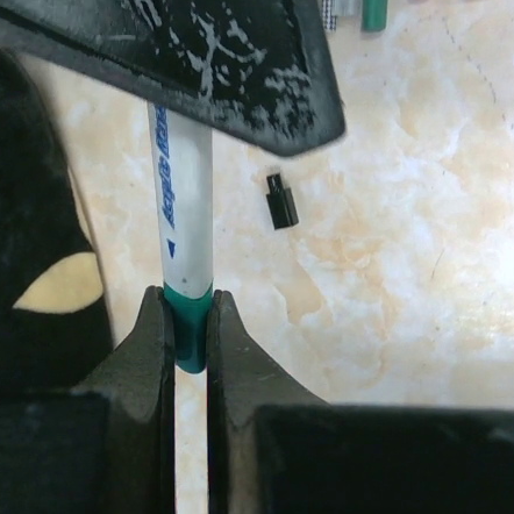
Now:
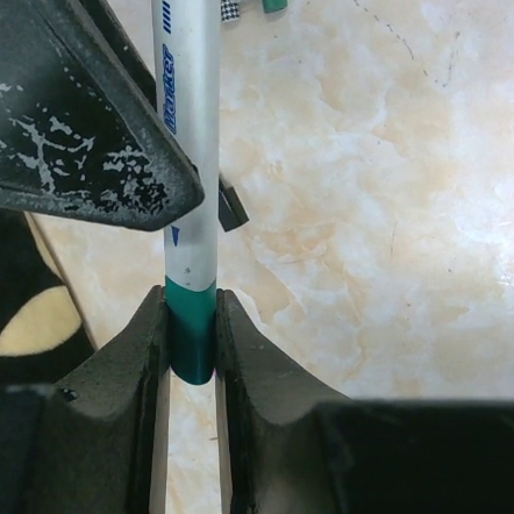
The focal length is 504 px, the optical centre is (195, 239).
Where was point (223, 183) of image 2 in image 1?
[282, 182]
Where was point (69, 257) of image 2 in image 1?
[103, 226]
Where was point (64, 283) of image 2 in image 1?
[94, 250]
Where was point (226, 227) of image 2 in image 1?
[276, 224]
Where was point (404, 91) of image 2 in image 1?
[479, 130]
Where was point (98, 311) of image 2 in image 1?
[121, 283]
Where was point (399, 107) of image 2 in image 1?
[471, 144]
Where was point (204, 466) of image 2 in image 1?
[195, 451]
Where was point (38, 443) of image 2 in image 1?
on the gripper
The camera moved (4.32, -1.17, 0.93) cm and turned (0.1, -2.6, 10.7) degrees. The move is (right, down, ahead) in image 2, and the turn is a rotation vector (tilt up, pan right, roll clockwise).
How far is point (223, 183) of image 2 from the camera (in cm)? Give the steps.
Same point in image 1: (282, 182)
Lens distortion: small
Without the rotation = (282, 182) rotated by (-0.1, 2.6, -10.7) degrees = (293, 165)
Shift in x = 293 - 223 = 70 px
Pixels from centre = 293 - 195 = 98 px
Depth = (focal length · move right - pixels from centre · move ahead) / shift = (504 · 4.32 - 98 · 0.93) / 70 = (2177.28 - 91.14) / 70 = 2086.14 / 70 = 29.8 cm
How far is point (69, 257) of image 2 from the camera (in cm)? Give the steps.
Same point in image 1: (103, 226)
Lens distortion: small
Without the rotation = (103, 226) rotated by (-0.1, 2.6, -10.7) degrees = (126, 242)
Shift in x = 126 - 69 = 57 px
Pixels from centre = 126 - 195 = -69 px
Depth = (focal length · move right - pixels from centre · move ahead) / shift = (504 · 4.32 - (-69) · 0.93) / 57 = (2177.28 - (-64.17)) / 57 = 2241.45 / 57 = 39.3 cm
